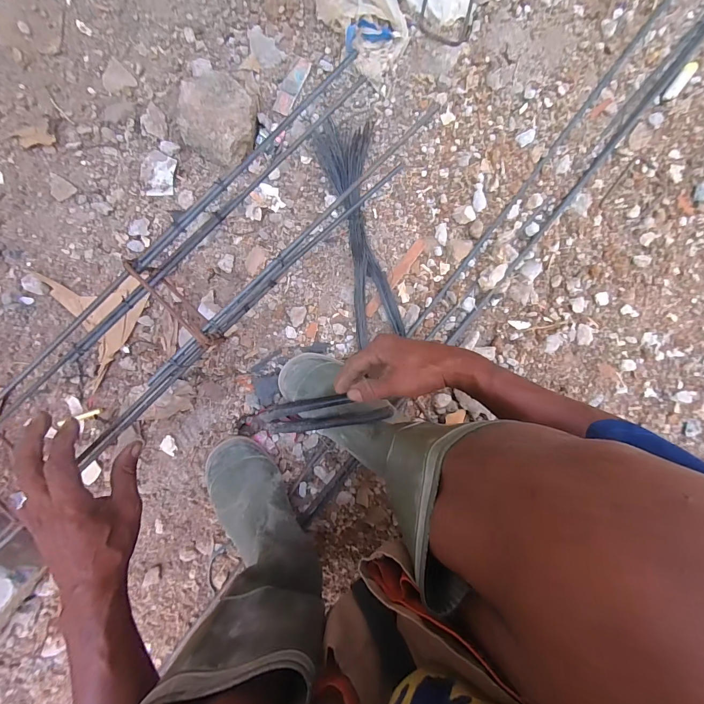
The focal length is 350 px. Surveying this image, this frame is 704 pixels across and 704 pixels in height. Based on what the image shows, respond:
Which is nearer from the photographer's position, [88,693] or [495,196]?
[88,693]

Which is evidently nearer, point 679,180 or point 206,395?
point 206,395

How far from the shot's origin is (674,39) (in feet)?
1.87

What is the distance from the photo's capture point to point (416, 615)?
24.4cm

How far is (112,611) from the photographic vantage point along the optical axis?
31.0 centimetres

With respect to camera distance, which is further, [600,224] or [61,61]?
[600,224]

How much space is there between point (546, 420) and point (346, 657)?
0.26 meters

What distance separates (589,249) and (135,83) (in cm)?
72.7

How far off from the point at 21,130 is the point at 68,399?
0.36 meters

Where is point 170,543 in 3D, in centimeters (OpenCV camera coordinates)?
(-27.5, 29.0, 53.3)

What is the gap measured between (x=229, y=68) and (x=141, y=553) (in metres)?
0.72

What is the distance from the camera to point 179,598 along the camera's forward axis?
0.54 m

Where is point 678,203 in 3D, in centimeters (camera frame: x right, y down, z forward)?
(55.2, -25.2, 59.5)

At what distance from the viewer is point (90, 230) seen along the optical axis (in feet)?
1.61

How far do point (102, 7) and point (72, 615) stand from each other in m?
0.71

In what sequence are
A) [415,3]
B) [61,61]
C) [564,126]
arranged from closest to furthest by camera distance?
[61,61]
[415,3]
[564,126]

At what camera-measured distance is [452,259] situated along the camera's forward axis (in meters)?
0.56

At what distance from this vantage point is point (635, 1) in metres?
0.56

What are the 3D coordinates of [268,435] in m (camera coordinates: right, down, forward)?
(-0.130, 0.129, 0.546)

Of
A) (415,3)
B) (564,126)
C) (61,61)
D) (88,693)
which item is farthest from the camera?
(564,126)

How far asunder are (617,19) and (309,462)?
2.806ft

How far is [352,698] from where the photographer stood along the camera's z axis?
0.852ft

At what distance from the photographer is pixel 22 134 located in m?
0.46
